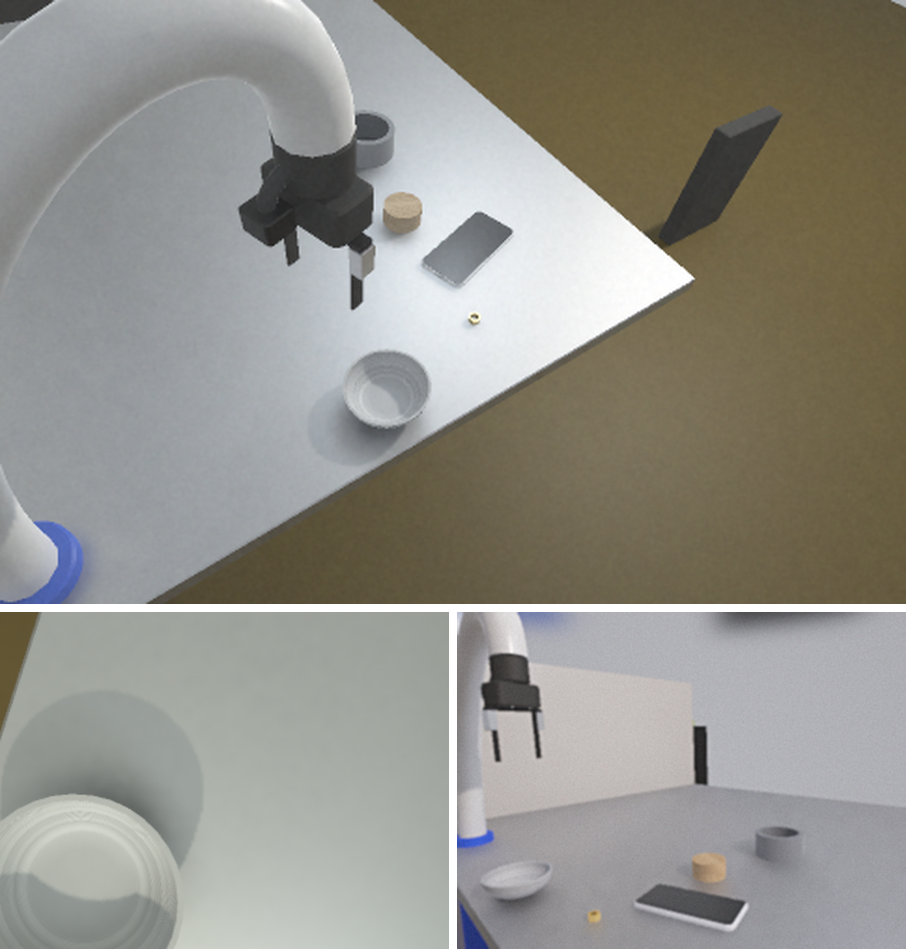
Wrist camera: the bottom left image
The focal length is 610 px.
viewer distance to the bowl at (74, 902)	32.2 cm.
d(the bowl at (74, 902), pixel (375, 671))	20.0 cm.
pixel (324, 732) camera range	32.7 cm.
pixel (431, 711) distance from lens	33.0 cm.
pixel (375, 671) distance from lens	32.5 cm.
